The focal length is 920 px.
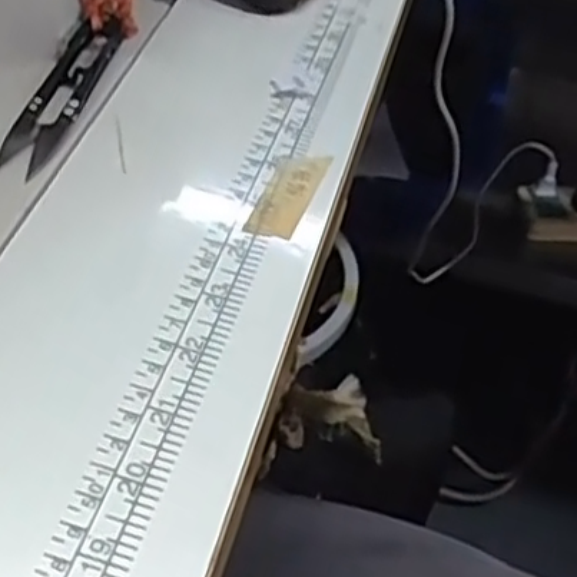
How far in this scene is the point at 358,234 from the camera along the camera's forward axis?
37.55 inches

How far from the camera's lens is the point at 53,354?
293mm

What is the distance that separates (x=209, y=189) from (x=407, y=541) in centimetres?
22.5

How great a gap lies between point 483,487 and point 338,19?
808 millimetres

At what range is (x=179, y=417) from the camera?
0.282 metres

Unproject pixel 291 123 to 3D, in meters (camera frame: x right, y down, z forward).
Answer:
(0.001, -0.070, 0.385)

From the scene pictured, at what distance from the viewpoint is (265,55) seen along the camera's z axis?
1.375 feet

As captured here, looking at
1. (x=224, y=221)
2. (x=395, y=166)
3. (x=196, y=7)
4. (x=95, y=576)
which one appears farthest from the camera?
(x=395, y=166)

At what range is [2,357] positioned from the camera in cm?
29.0

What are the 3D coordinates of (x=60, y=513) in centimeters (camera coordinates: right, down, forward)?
(-6.3, 6.2, 25.6)

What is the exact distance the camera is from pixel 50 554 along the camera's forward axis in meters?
0.248

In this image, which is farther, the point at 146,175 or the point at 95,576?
the point at 146,175

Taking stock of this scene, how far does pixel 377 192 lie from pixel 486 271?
206 millimetres

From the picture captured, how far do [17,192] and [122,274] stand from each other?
0.058m

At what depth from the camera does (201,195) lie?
0.350m

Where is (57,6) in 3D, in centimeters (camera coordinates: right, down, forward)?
(-9.9, -12.1, 38.5)

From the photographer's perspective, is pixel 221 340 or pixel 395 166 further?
pixel 395 166

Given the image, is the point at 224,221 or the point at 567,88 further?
the point at 567,88

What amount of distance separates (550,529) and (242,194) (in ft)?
2.977

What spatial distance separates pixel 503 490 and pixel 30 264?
3.032 ft

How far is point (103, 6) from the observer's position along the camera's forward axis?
1.338 ft

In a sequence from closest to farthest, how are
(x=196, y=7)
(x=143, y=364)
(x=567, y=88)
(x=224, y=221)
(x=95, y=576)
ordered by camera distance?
(x=95, y=576) < (x=143, y=364) < (x=224, y=221) < (x=196, y=7) < (x=567, y=88)

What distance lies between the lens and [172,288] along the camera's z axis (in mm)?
317
